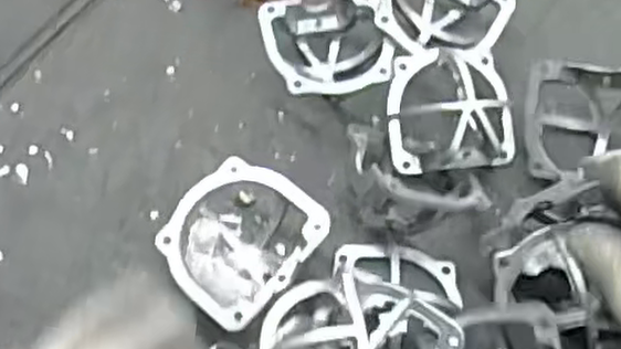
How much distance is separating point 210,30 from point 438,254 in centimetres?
23.2

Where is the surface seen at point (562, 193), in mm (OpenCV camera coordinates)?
(139, 11, 445)

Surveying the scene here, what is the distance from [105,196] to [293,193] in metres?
0.137

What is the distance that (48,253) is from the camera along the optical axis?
1.691ft

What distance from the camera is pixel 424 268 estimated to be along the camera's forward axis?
493mm

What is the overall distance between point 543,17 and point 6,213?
39.3 centimetres

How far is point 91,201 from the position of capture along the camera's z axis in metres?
0.531

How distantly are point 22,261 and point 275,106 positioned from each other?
18.9 centimetres

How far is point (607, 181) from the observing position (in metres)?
0.417

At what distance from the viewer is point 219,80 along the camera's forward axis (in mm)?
567

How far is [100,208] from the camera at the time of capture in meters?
0.529

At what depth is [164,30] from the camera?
0.587 m

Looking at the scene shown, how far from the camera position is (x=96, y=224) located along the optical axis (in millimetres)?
523

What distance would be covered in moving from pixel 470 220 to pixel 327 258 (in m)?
0.092

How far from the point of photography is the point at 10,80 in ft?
1.875

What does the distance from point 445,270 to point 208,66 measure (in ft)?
0.719

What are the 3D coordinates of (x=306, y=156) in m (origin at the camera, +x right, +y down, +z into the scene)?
(-0.002, -0.012, 0.537)

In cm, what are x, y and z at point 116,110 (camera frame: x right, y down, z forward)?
(-13.3, -4.4, 56.1)
